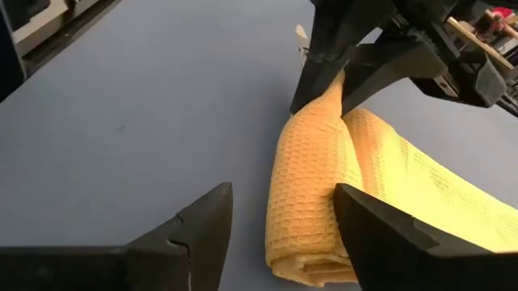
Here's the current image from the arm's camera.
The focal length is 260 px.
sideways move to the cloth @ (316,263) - Right: 0.012 metres
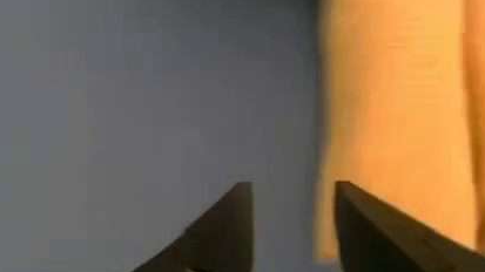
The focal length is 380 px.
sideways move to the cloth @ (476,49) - Right: 0.079 metres
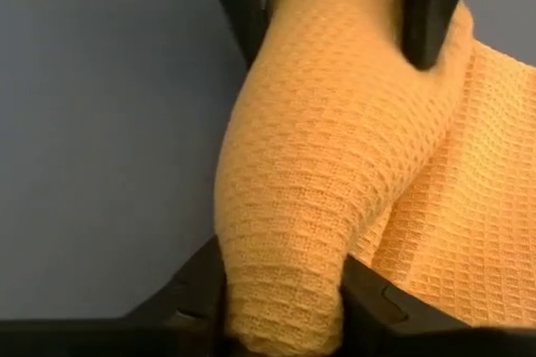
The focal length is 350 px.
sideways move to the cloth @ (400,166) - Right: 0.032 metres
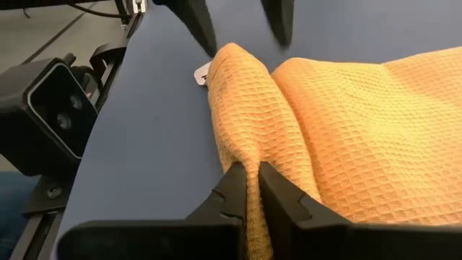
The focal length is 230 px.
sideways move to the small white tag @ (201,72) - Left: 0.037 metres
